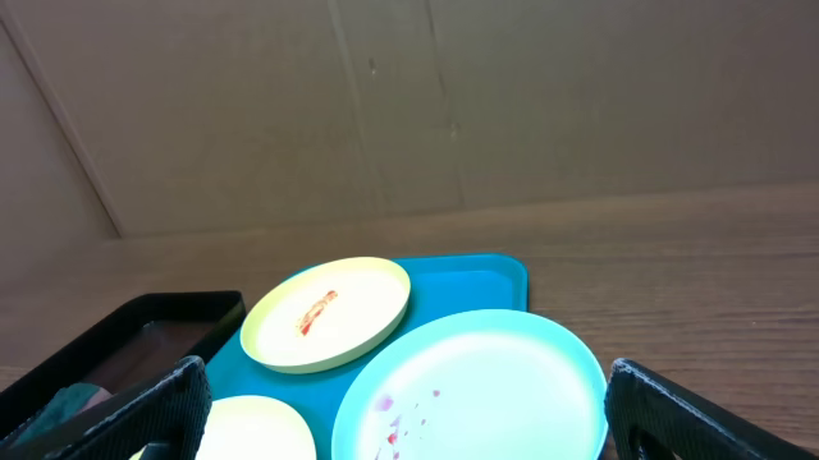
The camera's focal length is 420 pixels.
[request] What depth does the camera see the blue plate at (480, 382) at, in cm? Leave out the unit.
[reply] 31.4
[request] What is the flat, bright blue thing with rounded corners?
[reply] It is a tray.
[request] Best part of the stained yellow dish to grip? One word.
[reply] Rim
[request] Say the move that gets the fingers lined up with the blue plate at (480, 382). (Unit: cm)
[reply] 5.6 to the right / 16.6 down
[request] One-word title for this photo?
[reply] Dishes
